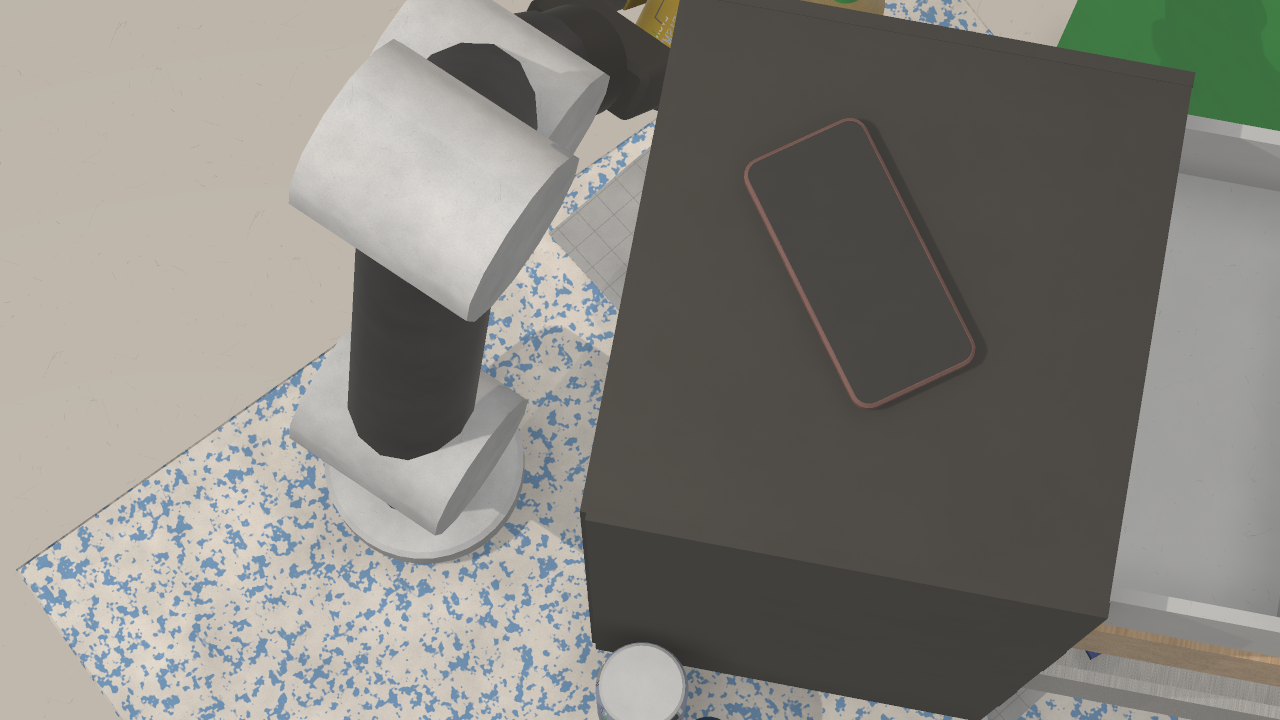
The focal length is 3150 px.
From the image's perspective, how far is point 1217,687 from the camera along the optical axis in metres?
2.13

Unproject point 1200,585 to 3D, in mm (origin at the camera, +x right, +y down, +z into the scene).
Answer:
(316, 127, 1774)

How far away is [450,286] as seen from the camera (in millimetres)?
1689

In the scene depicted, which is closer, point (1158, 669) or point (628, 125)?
point (1158, 669)

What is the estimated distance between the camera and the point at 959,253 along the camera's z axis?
168.9cm

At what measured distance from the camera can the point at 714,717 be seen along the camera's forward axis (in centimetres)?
223.3

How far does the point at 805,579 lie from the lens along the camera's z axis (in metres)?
1.72

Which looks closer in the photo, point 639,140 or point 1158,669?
point 1158,669

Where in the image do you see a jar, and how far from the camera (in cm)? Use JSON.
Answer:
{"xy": [641, 684], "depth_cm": 210.8}

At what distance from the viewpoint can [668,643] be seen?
214.3 cm

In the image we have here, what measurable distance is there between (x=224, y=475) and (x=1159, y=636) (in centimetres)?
77.6

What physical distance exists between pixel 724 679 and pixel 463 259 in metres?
0.67

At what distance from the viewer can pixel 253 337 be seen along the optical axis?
319.0 centimetres

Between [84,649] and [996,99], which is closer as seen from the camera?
[996,99]

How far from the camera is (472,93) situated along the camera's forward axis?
1.71 meters

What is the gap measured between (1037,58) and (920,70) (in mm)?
64

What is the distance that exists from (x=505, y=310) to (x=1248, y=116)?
34.91 inches

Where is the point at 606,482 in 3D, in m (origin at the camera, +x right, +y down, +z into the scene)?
(-0.018, 0.065, 1.663)
